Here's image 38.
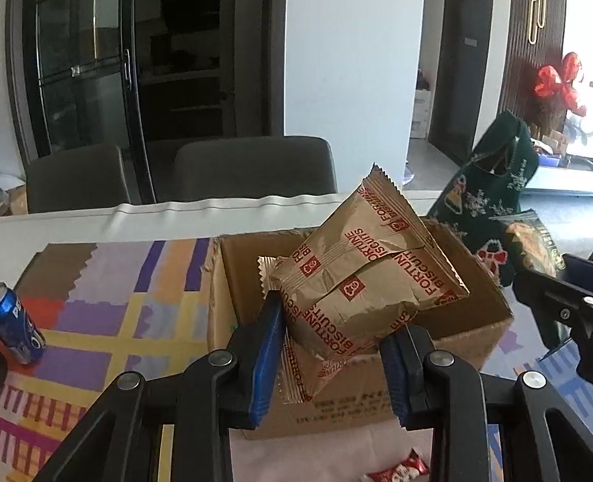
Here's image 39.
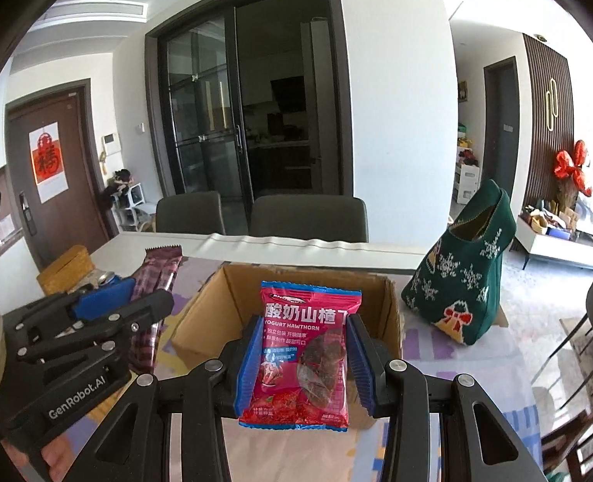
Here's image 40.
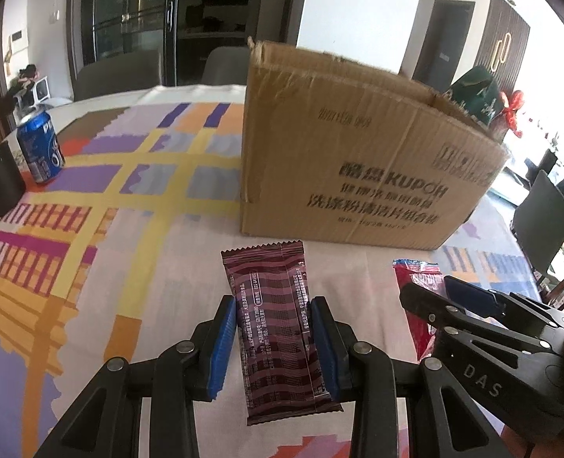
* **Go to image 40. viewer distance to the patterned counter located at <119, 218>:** 20.8 cm
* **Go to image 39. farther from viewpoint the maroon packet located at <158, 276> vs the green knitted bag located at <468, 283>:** The green knitted bag
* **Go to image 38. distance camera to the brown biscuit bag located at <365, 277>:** 10.1 cm
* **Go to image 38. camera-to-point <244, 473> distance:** 23.7 cm
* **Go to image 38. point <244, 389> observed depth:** 7.3 cm
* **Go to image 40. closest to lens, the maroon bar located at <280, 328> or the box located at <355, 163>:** The maroon bar
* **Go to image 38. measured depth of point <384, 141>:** 138.4 cm
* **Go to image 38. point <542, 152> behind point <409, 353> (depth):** 170.5 cm
